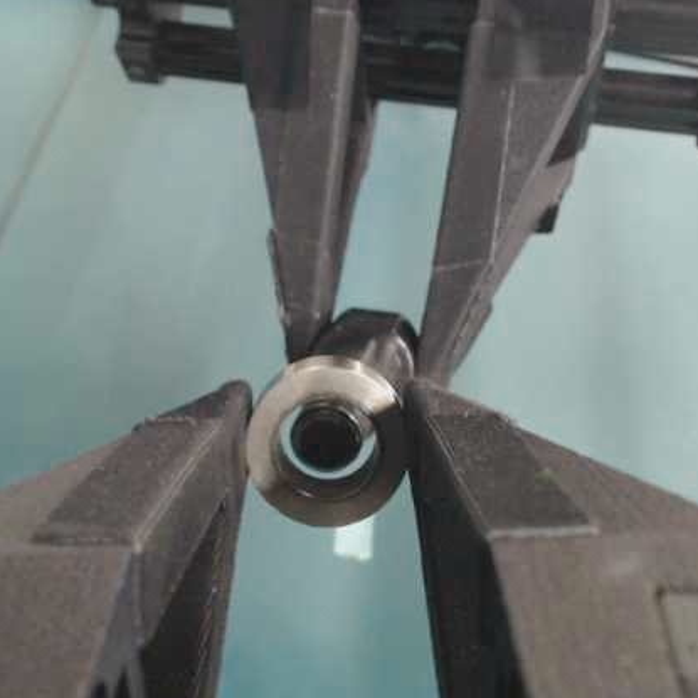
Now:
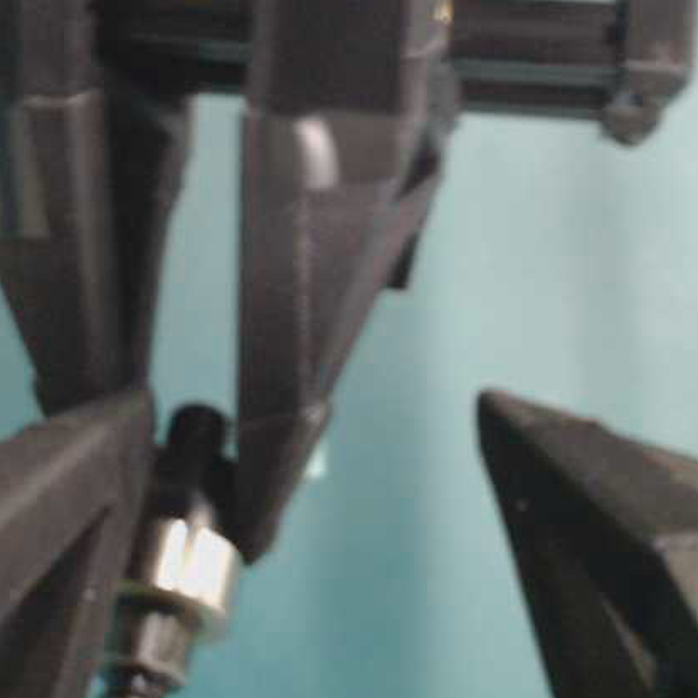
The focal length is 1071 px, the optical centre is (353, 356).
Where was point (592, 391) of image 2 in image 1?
[635, 451]
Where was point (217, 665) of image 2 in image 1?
[298, 633]
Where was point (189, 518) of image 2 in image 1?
[384, 344]
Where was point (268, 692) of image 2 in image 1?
[343, 660]
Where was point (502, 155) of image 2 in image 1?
[555, 264]
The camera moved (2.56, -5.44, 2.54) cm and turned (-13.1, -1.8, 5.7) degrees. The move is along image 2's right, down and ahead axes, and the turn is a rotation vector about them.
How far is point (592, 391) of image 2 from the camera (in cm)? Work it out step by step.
Same point in image 1: (635, 451)
Lens distortion: small
Corrected for the turn = (635, 451) rotated by (13.1, 1.8, -5.7) degrees = (670, 174)
Parallax in y = 174 − 391 = -217 px
Pixels from centre = 174 − 356 = -182 px
Depth = (focal length × move down − pixels from centre × move ahead) ÷ parallax = (1071 × (-5.44) − (-182) × 2.54) ÷ (-217) = (-5826.24 − (-462.28)) ÷ (-217) = -5363.96 ÷ (-217) = 24.7 cm
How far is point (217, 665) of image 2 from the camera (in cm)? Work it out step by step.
Same point in image 1: (298, 633)
Lens distortion: small
Corrected for the turn = (298, 633) rotated by (13.1, 1.8, -5.7) degrees = (348, 385)
Parallax in y = 385 − 665 = -280 px
Pixels from centre = 385 − 356 = 29 px
Depth = (focal length × move down − pixels from centre × move ahead) ÷ parallax = (1071 × (-5.44) − 29 × 2.54) ÷ (-280) = (-5826.24 − 73.66) ÷ (-280) = -5899.9 ÷ (-280) = 21.1 cm
